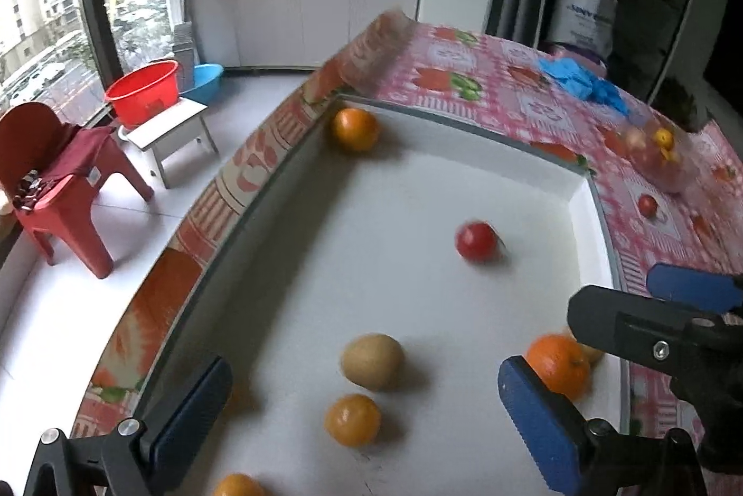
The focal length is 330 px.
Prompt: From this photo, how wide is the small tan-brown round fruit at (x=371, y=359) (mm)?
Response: 23 millimetres.

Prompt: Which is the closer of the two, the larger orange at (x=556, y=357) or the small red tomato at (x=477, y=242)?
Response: The larger orange.

